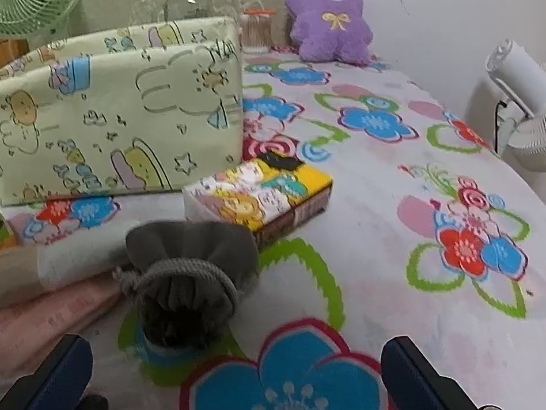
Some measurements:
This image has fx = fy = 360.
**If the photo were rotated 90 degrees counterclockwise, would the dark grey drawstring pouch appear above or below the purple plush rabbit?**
Below.

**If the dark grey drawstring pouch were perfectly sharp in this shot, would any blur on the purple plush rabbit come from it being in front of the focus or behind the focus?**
Behind the focus.

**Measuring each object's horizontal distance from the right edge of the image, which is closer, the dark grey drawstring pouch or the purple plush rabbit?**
The purple plush rabbit.

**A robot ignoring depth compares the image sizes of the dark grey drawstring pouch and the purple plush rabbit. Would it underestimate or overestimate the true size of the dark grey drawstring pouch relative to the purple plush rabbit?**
Overestimate.

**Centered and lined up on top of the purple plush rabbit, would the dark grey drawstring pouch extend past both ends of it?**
No.

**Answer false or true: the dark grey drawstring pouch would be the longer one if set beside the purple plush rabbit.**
False.

